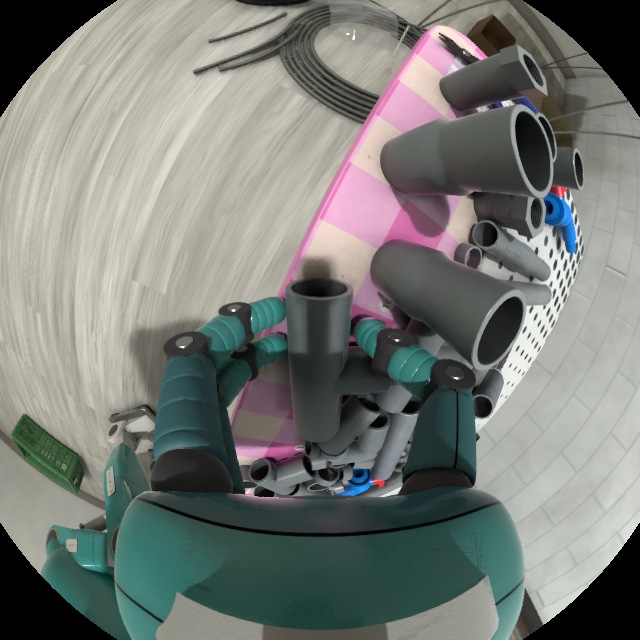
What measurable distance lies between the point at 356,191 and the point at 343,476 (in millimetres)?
267

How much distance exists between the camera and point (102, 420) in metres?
0.45

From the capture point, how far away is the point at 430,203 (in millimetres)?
120

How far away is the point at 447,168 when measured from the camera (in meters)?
0.07

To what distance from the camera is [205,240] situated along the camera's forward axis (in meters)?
0.34

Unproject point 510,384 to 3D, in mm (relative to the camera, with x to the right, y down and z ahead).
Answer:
(303, 103, 264)

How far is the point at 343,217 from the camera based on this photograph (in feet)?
0.38

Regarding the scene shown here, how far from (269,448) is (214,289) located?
293 millimetres

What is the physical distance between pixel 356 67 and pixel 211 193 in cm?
36.3

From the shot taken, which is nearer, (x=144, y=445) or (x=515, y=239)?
(x=515, y=239)

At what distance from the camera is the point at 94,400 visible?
0.41 m

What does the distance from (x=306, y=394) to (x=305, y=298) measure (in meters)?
0.06

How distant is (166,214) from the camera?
0.30m

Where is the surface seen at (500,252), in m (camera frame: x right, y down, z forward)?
(0.128, -0.048, 0.121)

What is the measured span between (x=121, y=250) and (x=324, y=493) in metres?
0.53

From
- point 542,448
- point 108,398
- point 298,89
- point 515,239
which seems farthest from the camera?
point 108,398

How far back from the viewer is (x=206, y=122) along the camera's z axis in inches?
9.45

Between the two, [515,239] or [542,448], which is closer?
[515,239]

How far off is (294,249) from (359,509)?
0.39 m

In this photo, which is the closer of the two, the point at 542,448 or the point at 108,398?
the point at 542,448

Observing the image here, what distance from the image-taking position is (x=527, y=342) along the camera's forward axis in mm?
223

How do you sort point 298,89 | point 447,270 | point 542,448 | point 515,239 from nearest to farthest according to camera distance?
point 447,270
point 515,239
point 298,89
point 542,448

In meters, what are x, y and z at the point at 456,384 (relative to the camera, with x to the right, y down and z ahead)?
(0.051, 0.024, 0.072)
